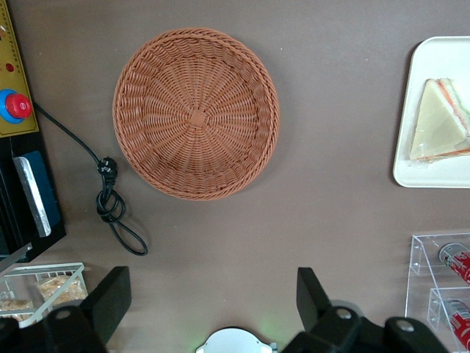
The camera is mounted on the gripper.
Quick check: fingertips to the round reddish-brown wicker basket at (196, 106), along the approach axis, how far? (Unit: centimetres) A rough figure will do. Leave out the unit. 39
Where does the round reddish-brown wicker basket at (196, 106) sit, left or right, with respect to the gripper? left
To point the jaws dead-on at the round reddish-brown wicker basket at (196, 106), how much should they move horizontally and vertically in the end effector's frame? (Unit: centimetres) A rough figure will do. left by 6, up by 13
